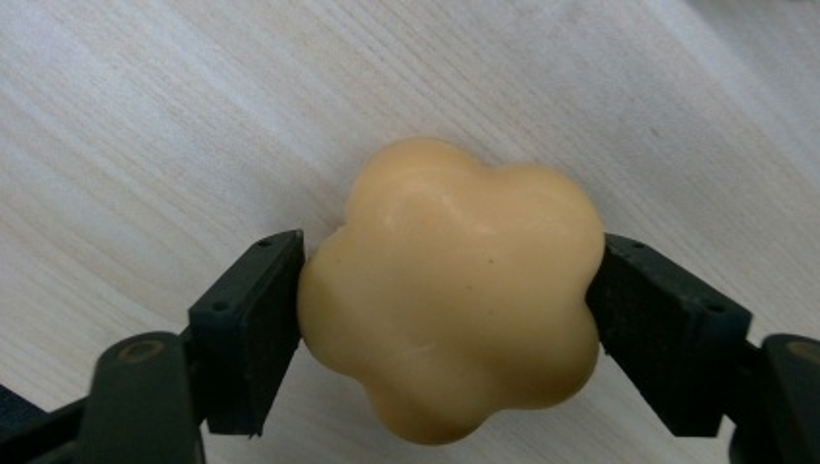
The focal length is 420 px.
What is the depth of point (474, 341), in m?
0.078
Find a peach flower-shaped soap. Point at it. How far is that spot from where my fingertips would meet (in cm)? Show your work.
Where the fingertips would meet: at (442, 256), depth ≈ 11.2 cm
Peach flower-shaped soap: at (445, 316), depth ≈ 7.7 cm
Forward = object depth − fingertip depth = 7.7 − 11.2 = -3.5 cm
Right of the fingertips ≈ -0.2 cm
Down from the fingertips ≈ 0.9 cm
Distance = √(forward² + right² + down²) = √((-3.5)² + (-0.2)² + 0.9²) = 3.6 cm
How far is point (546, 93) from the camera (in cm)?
10.5
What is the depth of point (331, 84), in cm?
10.4
